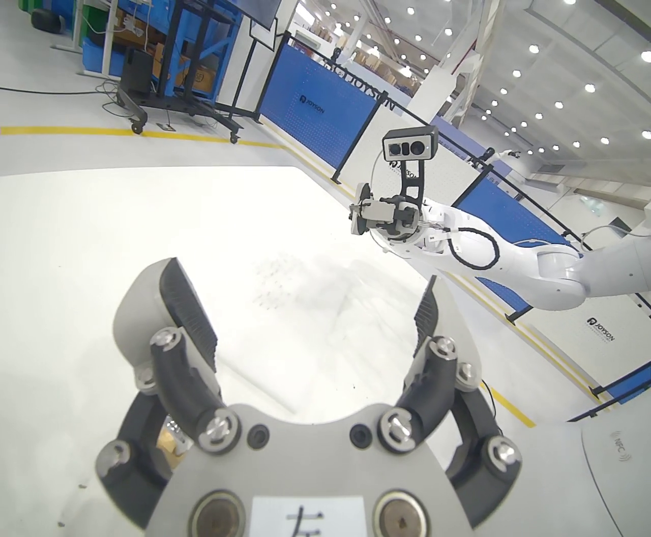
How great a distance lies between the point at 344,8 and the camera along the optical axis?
5553mm

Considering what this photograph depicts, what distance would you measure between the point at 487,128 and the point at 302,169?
245.98 inches

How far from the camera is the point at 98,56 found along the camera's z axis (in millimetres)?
2051

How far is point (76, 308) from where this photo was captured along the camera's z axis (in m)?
0.214

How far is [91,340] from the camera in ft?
0.671

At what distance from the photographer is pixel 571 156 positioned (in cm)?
558.3

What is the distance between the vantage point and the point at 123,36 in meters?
2.035

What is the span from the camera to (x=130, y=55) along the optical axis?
5.319 ft

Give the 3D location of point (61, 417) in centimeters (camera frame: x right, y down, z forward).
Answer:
(-18.9, 11.0, 16.2)

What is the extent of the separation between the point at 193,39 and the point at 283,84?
112.9cm

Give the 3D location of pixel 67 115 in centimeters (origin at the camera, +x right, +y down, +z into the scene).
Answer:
(-168.1, -103.8, 148.0)

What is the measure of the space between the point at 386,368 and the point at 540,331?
12.851ft

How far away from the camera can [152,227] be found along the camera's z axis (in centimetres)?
32.4

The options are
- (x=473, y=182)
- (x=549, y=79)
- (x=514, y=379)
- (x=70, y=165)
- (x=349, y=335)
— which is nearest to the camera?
(x=349, y=335)

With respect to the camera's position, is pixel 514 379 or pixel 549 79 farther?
pixel 549 79

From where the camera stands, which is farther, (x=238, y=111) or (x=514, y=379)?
(x=238, y=111)

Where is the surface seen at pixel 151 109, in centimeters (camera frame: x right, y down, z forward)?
(-152.7, -147.7, 213.9)

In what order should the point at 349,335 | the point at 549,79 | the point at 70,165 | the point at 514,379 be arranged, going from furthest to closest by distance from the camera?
1. the point at 549,79
2. the point at 514,379
3. the point at 70,165
4. the point at 349,335

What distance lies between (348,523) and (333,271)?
0.443 metres

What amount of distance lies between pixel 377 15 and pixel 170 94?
20.532 feet

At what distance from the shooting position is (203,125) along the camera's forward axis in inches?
97.42

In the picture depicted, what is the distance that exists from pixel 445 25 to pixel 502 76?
1.757 meters

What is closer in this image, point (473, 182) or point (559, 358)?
point (473, 182)
